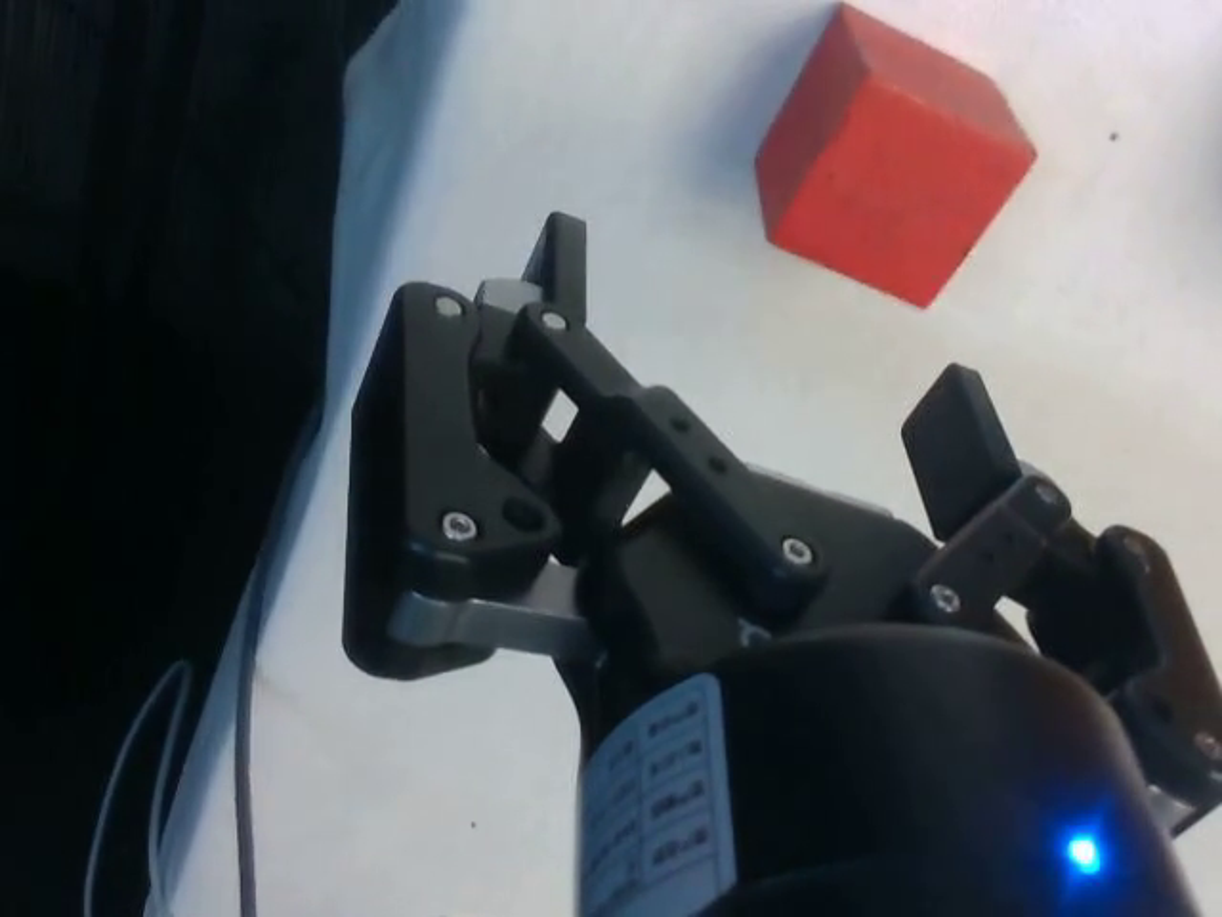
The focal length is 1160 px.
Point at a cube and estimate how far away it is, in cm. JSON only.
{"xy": [898, 151], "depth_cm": 28.7}
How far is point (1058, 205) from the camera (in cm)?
34.9
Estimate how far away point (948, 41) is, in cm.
32.0
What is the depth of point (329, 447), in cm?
41.9
